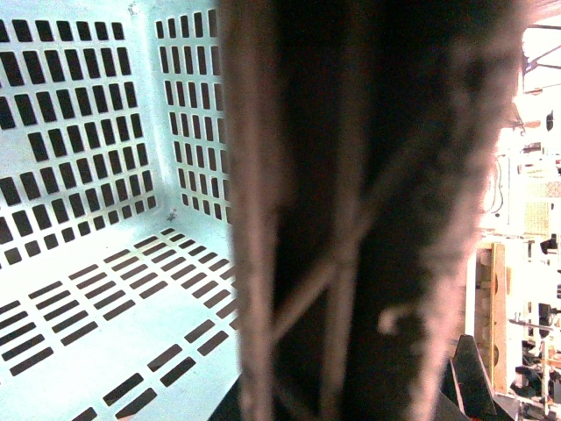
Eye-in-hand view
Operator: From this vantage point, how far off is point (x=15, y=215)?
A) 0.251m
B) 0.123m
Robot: A) 0.251m
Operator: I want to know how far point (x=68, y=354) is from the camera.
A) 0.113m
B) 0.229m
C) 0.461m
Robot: B) 0.229m
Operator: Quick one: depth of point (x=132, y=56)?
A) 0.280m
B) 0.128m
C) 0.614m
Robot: A) 0.280m
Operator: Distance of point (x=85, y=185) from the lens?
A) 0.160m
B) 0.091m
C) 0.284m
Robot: C) 0.284m
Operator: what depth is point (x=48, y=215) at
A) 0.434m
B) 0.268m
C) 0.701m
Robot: B) 0.268m
